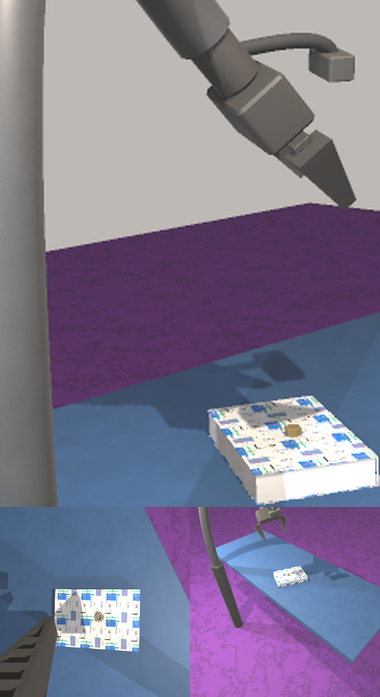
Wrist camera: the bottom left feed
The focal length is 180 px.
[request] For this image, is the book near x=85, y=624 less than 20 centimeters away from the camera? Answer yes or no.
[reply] No
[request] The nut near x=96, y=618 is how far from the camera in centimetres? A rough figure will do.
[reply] 37 centimeters
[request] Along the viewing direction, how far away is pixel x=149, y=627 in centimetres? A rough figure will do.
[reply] 39 centimeters
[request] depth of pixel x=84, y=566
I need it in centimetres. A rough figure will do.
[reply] 42 centimeters
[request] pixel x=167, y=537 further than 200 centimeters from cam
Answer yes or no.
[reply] No
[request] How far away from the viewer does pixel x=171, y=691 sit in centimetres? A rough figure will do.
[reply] 38 centimeters
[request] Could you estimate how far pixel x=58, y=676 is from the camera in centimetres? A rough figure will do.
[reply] 43 centimeters
